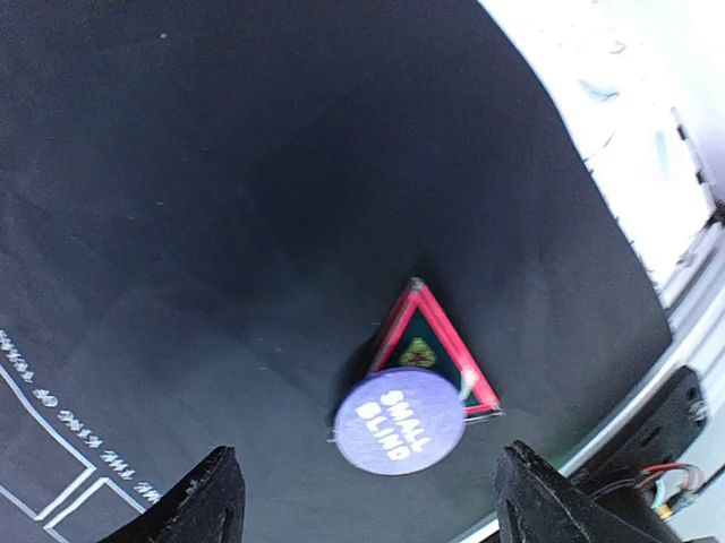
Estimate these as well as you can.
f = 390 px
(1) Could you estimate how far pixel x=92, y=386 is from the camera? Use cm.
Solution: 12.7 cm.
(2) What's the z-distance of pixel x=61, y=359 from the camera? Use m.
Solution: 0.123 m.
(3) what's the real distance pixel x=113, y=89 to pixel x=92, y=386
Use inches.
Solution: 4.6 in.
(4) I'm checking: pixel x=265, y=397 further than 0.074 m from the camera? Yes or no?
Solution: Yes.
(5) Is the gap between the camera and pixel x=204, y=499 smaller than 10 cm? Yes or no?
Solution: Yes.
